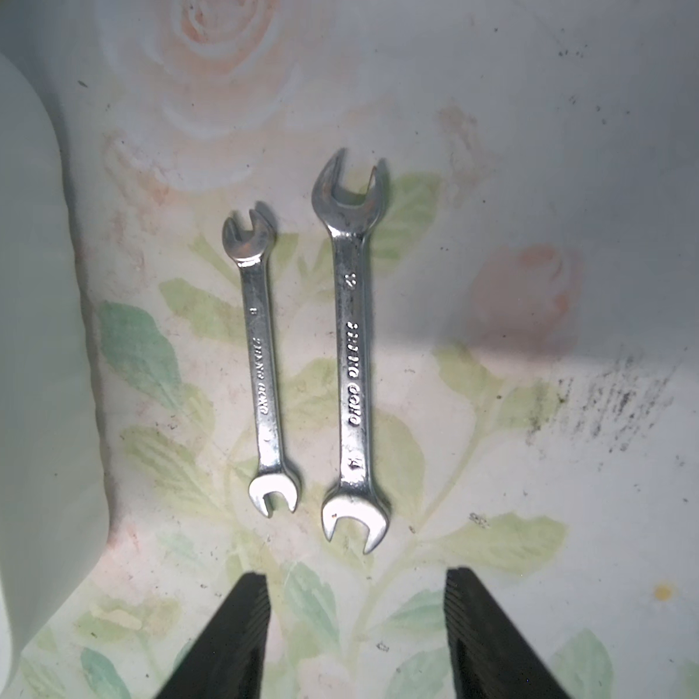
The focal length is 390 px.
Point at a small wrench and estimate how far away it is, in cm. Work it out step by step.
Position in the image: (249, 246)
Opposite edges: (248, 231), (275, 492)
Size in the image = √((275 - 248)² + (492 - 231)²) = 262 px
True size ≈ 10.6 cm
Distance = focal length × true size / size in the image = 390 × 10.6 / 262 = 15.8 cm
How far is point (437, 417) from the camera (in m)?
0.164
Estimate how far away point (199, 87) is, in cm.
15.1
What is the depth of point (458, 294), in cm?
15.3
